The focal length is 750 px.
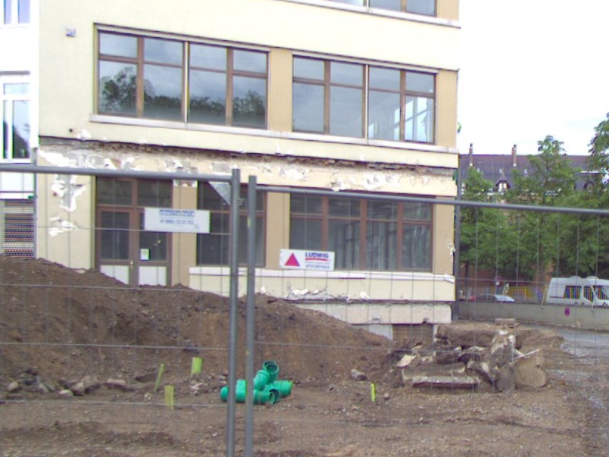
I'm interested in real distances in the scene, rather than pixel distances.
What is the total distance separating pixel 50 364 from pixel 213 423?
11.6 feet

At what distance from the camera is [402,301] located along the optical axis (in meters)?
25.1

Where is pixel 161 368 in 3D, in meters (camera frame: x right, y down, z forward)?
(-1.93, 1.85, 10.39)

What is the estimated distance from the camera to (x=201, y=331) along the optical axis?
1301 cm

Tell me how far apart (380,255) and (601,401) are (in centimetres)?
2064

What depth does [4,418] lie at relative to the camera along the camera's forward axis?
26.5 feet

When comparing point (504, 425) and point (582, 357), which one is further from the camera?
point (582, 357)

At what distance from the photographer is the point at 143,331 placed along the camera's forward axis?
42.5 ft

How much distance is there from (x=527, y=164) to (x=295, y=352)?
111 feet

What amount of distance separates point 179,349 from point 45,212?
11416mm

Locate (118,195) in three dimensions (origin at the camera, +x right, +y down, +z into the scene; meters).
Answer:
(-6.80, -1.11, 28.93)

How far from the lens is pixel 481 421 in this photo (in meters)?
8.37

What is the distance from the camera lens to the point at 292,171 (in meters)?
24.4

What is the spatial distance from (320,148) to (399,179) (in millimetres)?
2877

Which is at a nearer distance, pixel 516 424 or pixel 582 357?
pixel 516 424

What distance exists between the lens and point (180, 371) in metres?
12.3

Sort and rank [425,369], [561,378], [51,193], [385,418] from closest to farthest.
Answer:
[385,418]
[425,369]
[561,378]
[51,193]

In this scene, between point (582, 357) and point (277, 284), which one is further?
point (277, 284)

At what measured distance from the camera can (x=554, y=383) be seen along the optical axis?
1127cm

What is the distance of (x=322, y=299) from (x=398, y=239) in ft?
11.1

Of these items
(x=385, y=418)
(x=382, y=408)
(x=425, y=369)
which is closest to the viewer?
(x=385, y=418)

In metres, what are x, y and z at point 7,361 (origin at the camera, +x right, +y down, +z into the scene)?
(-3.89, 1.70, 10.24)

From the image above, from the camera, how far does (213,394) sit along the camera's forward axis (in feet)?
34.6
